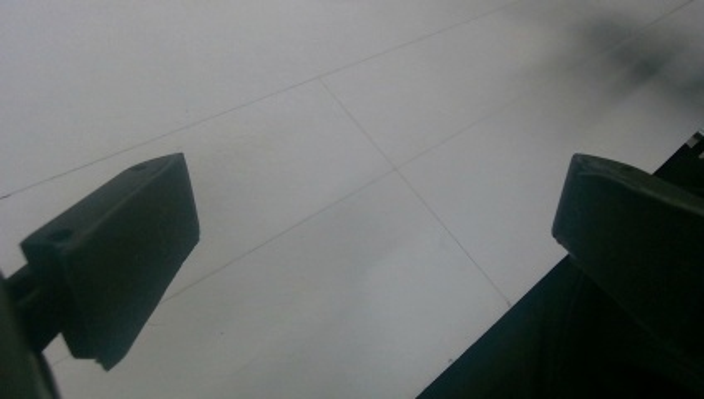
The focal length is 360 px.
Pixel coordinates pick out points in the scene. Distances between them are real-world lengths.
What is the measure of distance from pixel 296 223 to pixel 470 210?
0.111m

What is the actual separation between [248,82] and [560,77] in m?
0.265

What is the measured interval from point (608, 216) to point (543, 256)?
0.170 m

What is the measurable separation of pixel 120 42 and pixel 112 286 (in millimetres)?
252

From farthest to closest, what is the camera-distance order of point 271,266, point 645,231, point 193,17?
point 193,17, point 271,266, point 645,231

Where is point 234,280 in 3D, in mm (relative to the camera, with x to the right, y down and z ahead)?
(-59, 41, 183)

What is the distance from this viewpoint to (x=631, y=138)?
29.2 cm

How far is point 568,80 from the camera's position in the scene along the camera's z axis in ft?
1.028

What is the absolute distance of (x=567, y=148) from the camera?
272 millimetres

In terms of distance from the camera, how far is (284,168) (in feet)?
0.722

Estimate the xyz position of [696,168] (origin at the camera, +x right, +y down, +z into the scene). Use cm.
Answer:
(28.5, -2.5, 29.4)

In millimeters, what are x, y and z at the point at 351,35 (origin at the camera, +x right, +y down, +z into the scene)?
(1, -132, 291)

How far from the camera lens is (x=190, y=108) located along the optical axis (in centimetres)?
23.0

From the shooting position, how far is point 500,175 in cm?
24.8

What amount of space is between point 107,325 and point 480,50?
1.088 ft

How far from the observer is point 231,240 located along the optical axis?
19.3 cm

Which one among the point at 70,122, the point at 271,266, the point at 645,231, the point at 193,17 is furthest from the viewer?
the point at 193,17

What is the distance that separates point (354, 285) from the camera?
0.193m

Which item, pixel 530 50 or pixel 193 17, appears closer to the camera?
pixel 193 17

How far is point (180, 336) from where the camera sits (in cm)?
16.6

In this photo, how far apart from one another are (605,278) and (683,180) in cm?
29.9

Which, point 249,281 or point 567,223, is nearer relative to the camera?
point 567,223

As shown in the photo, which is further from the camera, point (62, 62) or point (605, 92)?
point (605, 92)
